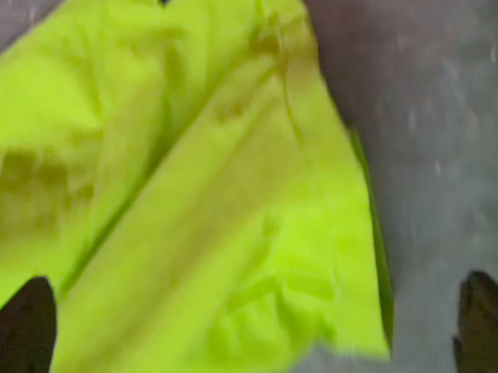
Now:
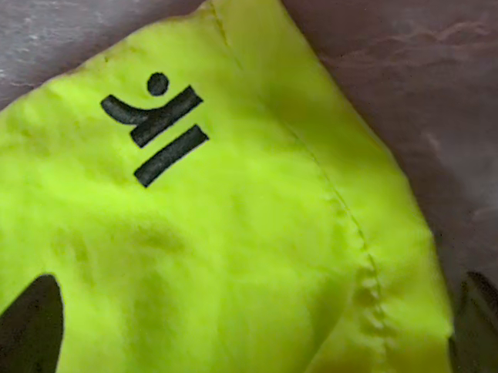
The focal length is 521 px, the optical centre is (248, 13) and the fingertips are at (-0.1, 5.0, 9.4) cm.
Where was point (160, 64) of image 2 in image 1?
out of view
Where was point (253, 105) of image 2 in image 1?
out of view
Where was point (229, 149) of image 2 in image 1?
out of view
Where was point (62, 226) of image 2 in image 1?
[120, 36]
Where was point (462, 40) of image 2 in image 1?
out of view
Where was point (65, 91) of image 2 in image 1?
out of view
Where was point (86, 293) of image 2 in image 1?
[139, 61]
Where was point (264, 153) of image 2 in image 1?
out of view
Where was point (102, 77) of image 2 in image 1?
out of view
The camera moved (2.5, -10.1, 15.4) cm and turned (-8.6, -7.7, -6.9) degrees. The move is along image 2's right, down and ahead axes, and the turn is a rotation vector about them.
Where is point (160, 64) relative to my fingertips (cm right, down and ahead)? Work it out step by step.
In image 1: out of view, so can't triangulate
Estimated depth: about 14.8 cm
Right of the camera = (x - centre x) * depth / focal length = (160 - 248) * 14.8 / 521 = -2.5 cm
Down from the camera = (y - centre y) * depth / focal length = (64 - 13) * 14.8 / 521 = 1.4 cm
Offset = (right, down, depth) - fingertips = (-2.5, 1.4, 14.8) - (-0.1, 5.0, 9.4) = (-2.4, -3.6, 5.4) cm
Between the fingers? no
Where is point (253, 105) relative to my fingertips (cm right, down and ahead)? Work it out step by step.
In image 1: out of view, so can't triangulate
Estimated depth: about 13.9 cm
Right of the camera: about 0.1 cm
Down from the camera: about 2.3 cm
Offset = (right, down, depth) - fingertips = (0.1, 2.3, 13.9) - (-0.1, 5.0, 9.4) = (0.2, -2.7, 4.5) cm
Between the fingers? no
